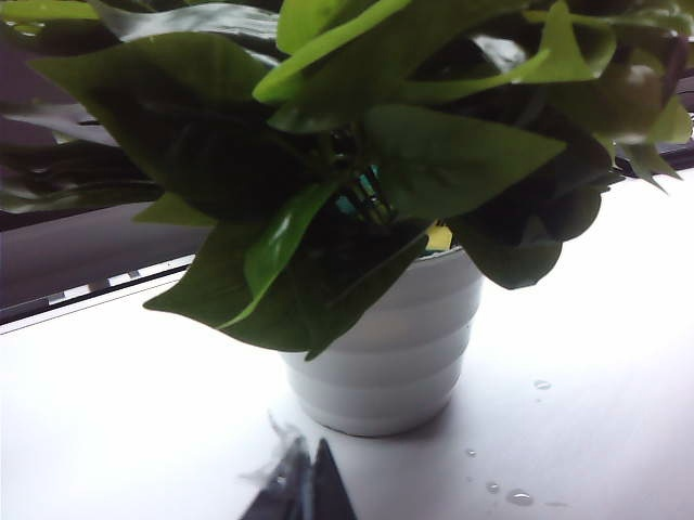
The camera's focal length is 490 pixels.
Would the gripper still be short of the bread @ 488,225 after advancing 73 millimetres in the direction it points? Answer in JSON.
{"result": null}
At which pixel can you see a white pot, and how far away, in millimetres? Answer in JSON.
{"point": [390, 337], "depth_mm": 258}
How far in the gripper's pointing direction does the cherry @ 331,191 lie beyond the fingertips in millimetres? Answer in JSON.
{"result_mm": null}
